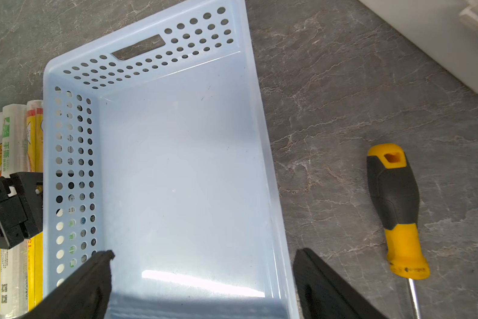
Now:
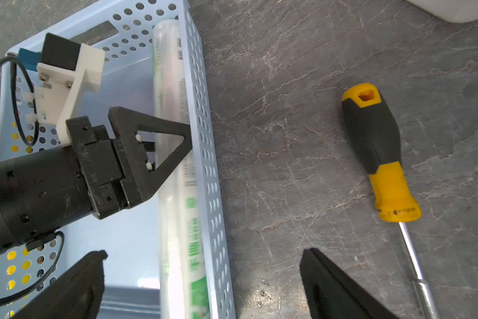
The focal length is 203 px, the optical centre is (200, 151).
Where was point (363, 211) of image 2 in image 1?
[374, 259]
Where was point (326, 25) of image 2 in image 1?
[358, 75]
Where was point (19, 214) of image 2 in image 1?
moved
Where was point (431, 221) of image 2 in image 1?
[436, 277]
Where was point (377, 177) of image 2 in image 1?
[393, 233]
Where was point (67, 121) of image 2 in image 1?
moved
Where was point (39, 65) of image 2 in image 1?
moved
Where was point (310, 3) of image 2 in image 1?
[346, 49]
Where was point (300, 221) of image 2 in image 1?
hidden
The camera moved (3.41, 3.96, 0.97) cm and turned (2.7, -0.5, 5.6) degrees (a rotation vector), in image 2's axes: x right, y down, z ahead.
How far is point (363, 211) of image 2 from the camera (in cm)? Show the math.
Match in image 1: (374, 259)
Lens distortion: small, but non-square pixels can throw off triangulation
Estimated depth ~ 18.3 cm
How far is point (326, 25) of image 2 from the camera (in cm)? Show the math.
Match in image 1: (358, 75)
Lens distortion: small, but non-square pixels can throw off triangulation
Estimated depth ~ 21.2 cm
